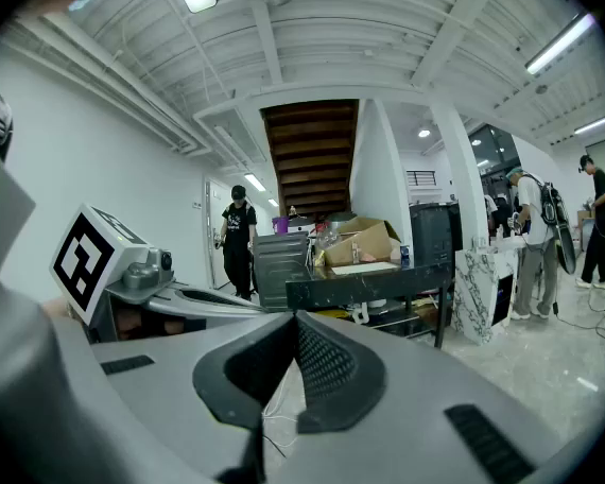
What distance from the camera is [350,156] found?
2280mm

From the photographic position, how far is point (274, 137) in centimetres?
197.1

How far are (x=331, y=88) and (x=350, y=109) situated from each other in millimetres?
506

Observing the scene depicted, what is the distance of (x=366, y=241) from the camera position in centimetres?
126.4

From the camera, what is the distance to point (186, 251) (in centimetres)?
198.1

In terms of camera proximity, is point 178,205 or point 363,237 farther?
point 178,205

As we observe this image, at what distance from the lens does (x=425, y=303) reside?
4.536ft

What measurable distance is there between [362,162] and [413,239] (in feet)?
4.608

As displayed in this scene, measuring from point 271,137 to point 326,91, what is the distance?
960 mm

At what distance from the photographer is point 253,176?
10.626ft

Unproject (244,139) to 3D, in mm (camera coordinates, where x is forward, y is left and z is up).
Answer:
(2197, 923, 1634)

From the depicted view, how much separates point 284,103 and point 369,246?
180.8 centimetres

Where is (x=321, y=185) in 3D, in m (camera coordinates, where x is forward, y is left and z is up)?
(2.857, -0.348, 1.052)

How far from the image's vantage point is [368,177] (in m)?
2.142

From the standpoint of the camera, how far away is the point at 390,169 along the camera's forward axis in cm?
153.8

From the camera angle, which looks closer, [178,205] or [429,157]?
[178,205]

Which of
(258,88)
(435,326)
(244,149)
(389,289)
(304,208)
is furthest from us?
(304,208)

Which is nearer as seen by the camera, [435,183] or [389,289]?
[389,289]

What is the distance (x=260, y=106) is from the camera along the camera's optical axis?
4.815 ft

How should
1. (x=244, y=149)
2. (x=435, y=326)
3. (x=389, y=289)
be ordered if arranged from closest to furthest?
(x=389, y=289)
(x=435, y=326)
(x=244, y=149)

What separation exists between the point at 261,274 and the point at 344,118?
2.290m

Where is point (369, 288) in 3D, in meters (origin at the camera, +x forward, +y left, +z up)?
(0.814, -0.360, -0.249)

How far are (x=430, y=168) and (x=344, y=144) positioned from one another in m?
3.219
